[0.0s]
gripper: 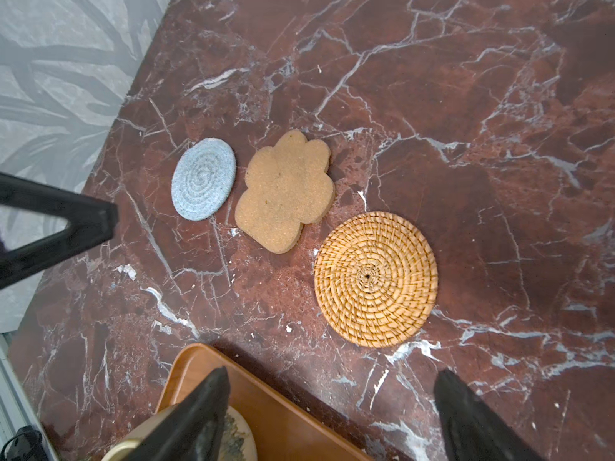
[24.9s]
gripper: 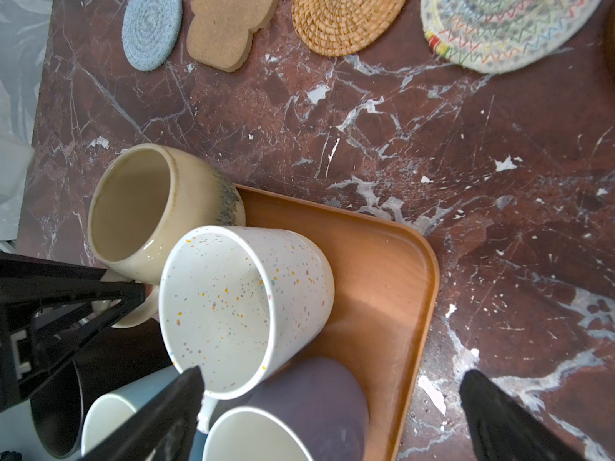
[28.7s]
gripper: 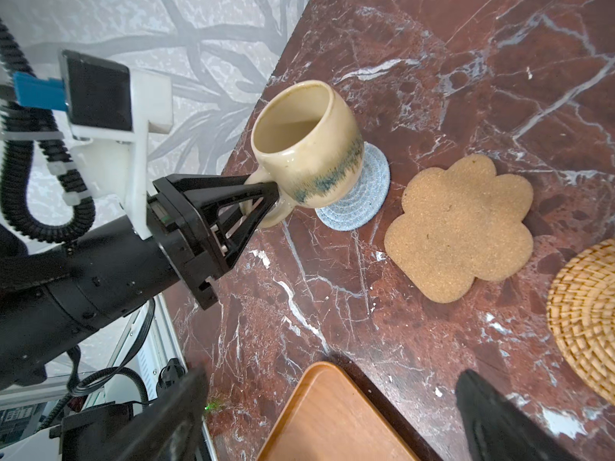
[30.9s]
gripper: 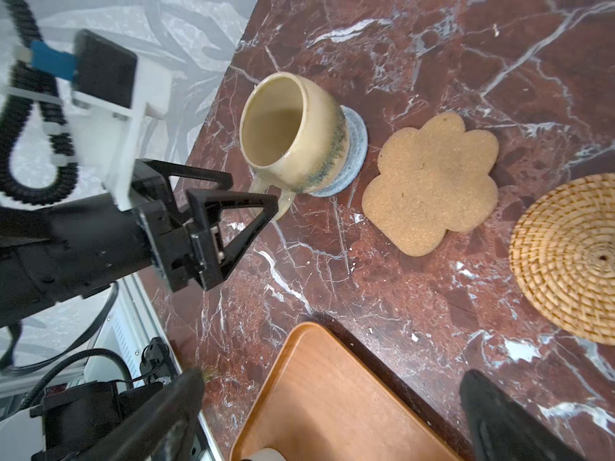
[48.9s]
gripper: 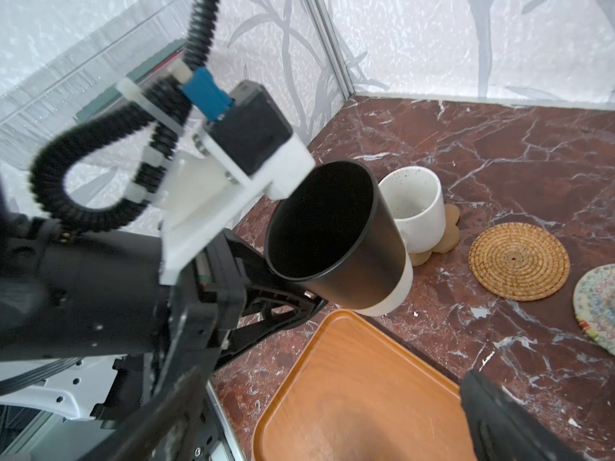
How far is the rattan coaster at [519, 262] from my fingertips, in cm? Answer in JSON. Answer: {"value_cm": 34.8}
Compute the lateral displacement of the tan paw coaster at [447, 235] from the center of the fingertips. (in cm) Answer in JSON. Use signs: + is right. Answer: {"right_cm": 18.8}
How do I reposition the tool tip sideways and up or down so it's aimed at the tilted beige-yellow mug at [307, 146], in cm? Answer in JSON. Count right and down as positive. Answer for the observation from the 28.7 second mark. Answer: {"right_cm": -1.3, "down_cm": -5.2}
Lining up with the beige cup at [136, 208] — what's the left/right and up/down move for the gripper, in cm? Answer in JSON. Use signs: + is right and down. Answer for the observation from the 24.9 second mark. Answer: {"right_cm": -15.6, "down_cm": -0.7}
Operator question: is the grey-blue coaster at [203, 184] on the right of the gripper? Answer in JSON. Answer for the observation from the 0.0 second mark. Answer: {"value": false}
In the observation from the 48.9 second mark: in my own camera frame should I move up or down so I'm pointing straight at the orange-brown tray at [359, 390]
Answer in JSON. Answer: {"value": "down"}
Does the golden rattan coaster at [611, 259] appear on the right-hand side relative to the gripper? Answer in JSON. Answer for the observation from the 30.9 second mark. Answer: {"value": true}
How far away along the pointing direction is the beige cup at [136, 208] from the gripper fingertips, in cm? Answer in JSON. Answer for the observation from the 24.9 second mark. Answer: {"value_cm": 14.2}
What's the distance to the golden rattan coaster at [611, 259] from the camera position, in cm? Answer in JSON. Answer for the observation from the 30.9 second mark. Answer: {"value_cm": 17.4}
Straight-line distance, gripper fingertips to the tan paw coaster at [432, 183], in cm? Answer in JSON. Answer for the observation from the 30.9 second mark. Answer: {"value_cm": 19.8}
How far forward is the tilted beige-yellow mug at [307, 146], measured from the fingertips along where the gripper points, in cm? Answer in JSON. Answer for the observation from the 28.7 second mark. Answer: {"value_cm": 14.7}
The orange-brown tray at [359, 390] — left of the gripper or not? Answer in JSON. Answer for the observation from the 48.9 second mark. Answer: {"value": false}
